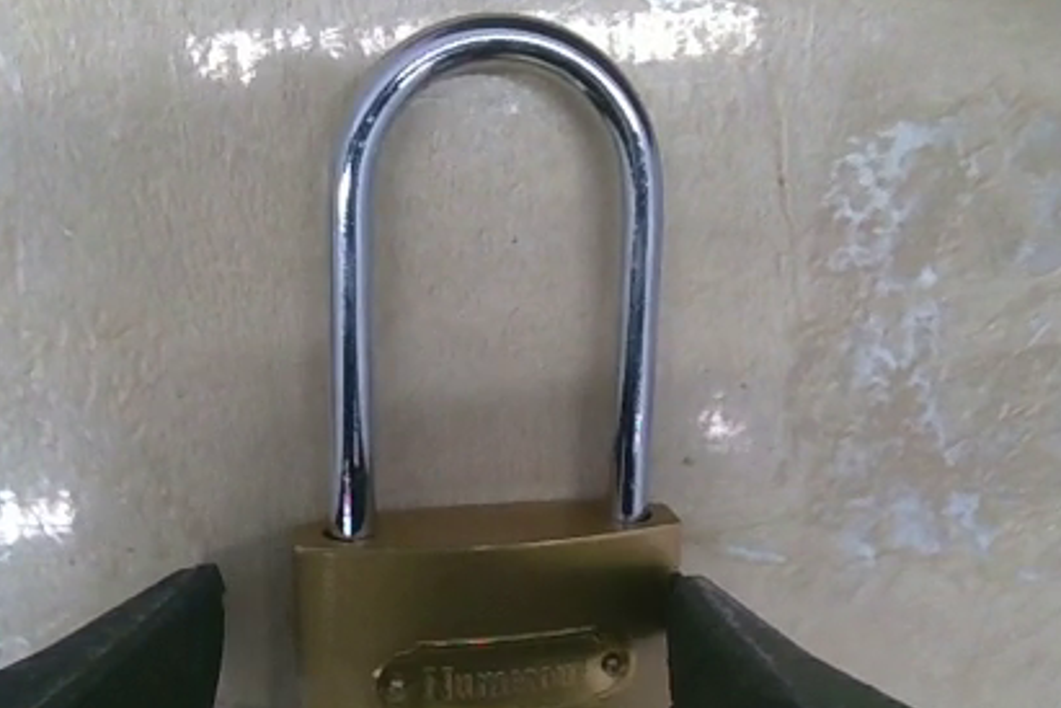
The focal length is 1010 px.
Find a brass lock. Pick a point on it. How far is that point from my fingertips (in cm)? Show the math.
Where the fingertips would meet: pixel (438, 596), depth ≈ 14.8 cm
Brass lock: pixel (481, 642), depth ≈ 14.6 cm
Ahead = object depth − fingertip depth = 14.6 − 14.8 = -0.2 cm
Right of the fingertips ≈ 0.6 cm
Down from the fingertips ≈ 0.6 cm
Distance = √(ahead² + right² + down²) = √((-0.2)² + 0.6² + 0.6²) = 0.9 cm
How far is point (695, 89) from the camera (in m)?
0.14
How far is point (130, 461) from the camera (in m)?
0.14
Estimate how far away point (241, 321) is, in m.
0.14
